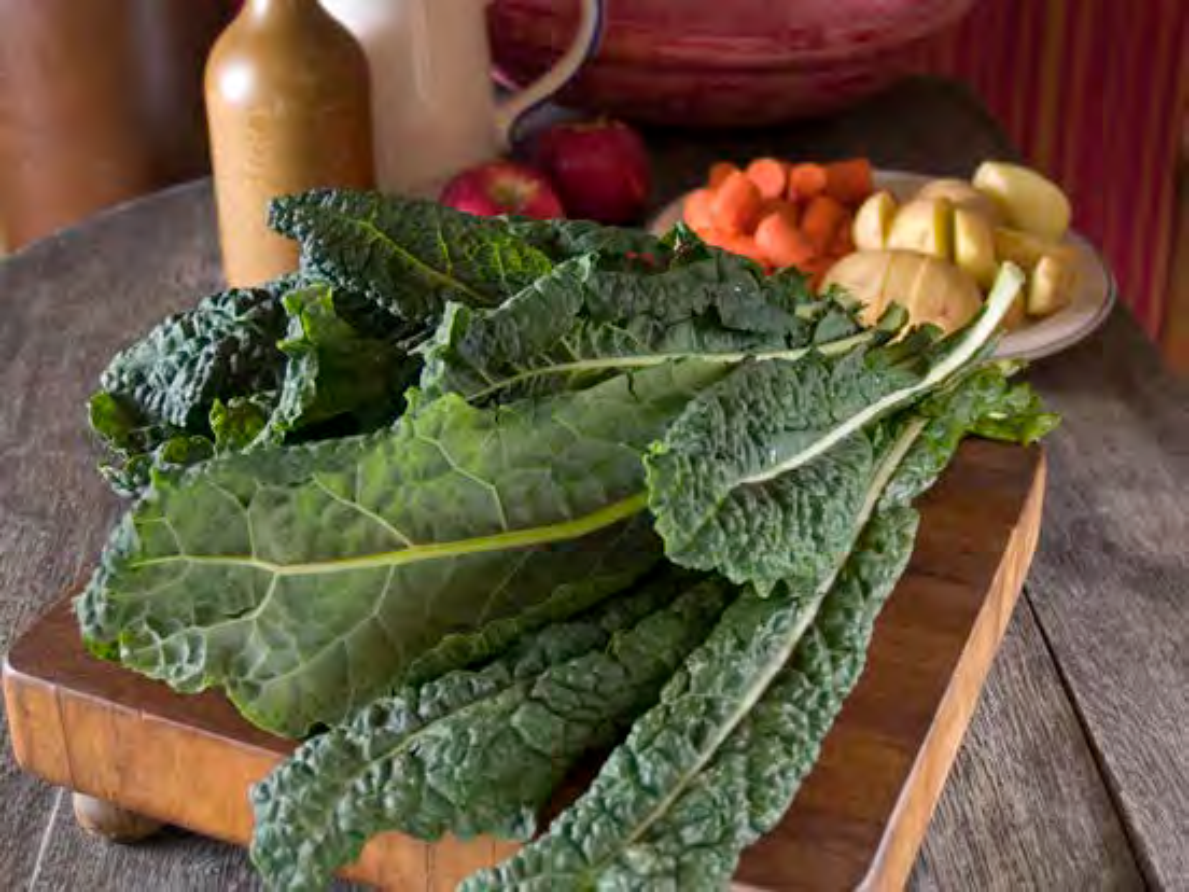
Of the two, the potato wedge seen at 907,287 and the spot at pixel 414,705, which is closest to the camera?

The spot at pixel 414,705.

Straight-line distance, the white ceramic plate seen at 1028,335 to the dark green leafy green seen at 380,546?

502 millimeters.

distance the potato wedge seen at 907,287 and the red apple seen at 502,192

275 millimeters.

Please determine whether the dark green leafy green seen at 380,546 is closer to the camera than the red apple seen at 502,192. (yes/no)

Yes.

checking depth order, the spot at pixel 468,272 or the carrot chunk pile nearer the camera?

The spot at pixel 468,272.

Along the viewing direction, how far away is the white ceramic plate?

1401 millimeters.

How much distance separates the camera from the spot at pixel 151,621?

1015 millimeters.

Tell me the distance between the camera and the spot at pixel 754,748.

1002 millimeters.

